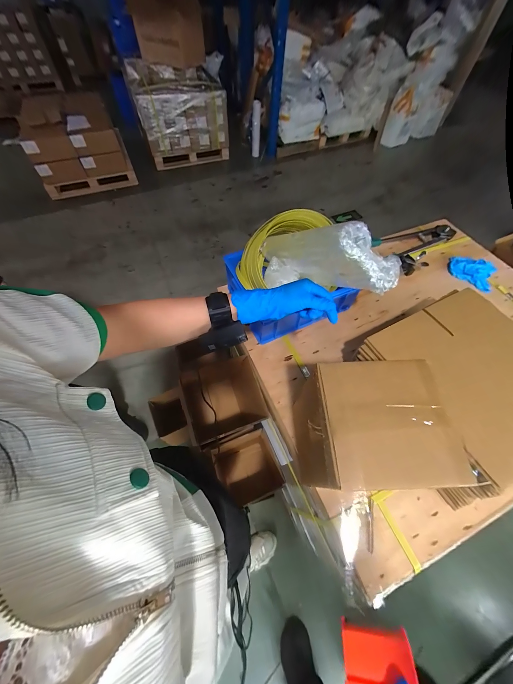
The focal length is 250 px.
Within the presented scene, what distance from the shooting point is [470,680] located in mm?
867

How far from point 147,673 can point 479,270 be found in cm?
120.9

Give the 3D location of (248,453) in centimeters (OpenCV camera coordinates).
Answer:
(-3.2, 44.5, 99.0)

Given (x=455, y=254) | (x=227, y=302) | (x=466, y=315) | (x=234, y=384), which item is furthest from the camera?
(x=455, y=254)

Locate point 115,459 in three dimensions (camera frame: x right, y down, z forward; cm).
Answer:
(-10.4, 8.6, 18.1)

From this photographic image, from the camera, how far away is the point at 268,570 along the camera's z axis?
102.6 cm

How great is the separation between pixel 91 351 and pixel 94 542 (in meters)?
0.174

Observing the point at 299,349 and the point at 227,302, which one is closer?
the point at 227,302

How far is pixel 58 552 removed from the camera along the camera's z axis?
0.455ft

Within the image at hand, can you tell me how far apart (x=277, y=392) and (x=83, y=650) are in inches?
21.42

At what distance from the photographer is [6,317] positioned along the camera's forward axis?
0.190m

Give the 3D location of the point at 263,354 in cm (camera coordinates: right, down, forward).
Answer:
(2.0, 3.7, 70.4)

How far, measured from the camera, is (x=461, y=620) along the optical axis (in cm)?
94.4

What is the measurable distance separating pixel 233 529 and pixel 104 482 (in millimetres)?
345

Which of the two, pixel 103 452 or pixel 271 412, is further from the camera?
pixel 271 412

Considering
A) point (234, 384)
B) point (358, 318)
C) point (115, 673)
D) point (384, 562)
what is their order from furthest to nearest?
point (234, 384) > point (358, 318) > point (384, 562) > point (115, 673)

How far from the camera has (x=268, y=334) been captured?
0.703m

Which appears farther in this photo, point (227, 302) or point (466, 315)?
point (466, 315)

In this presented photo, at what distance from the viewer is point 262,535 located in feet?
3.444

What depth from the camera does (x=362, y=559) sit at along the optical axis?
483mm

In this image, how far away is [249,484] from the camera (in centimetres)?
92.7

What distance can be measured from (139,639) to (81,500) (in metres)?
0.084

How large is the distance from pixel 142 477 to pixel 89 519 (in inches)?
1.62
